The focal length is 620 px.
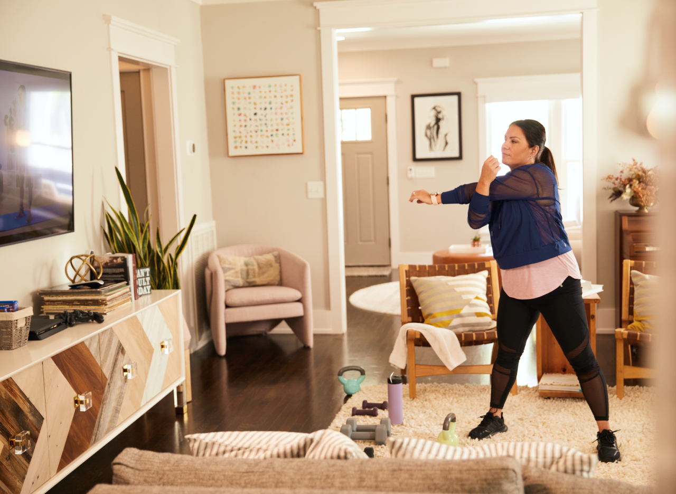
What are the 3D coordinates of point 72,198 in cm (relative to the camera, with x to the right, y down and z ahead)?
(-135, -25, 315)

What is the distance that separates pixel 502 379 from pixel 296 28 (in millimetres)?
3249

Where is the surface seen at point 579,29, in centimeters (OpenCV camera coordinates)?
(280, -253, 722)

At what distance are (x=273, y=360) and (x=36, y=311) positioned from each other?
1.81 meters

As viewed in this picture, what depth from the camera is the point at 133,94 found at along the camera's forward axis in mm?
4762

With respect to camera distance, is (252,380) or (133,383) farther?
(252,380)

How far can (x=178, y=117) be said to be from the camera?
4500mm

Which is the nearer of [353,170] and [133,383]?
[133,383]

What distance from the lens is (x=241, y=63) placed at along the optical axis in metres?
4.93

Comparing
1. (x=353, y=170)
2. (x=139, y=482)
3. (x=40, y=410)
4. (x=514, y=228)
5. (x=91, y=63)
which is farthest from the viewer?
(x=353, y=170)

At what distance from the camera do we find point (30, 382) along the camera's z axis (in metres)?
2.13

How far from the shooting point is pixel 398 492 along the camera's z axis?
3.46 ft

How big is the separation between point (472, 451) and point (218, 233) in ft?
13.5

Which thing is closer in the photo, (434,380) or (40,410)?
(40,410)

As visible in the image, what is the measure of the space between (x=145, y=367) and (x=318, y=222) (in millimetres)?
2287

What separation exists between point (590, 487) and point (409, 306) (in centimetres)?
264

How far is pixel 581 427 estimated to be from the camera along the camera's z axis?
293 cm

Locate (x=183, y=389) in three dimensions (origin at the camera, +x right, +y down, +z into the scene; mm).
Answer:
(-845, 781, 3393)

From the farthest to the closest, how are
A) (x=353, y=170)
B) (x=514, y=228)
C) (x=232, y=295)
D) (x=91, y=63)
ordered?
1. (x=353, y=170)
2. (x=232, y=295)
3. (x=91, y=63)
4. (x=514, y=228)

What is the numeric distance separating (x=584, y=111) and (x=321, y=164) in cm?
199

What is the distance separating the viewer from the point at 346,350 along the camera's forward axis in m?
4.53

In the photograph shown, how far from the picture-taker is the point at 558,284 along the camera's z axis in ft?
8.31

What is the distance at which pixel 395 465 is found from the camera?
1.09m
